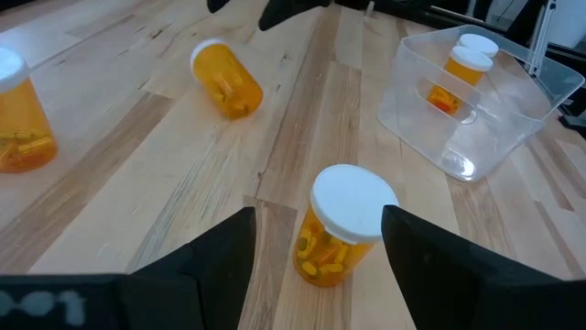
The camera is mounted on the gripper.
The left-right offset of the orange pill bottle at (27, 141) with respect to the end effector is 18.5 centimetres left.
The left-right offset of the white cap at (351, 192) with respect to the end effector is 1.9 centimetres right.
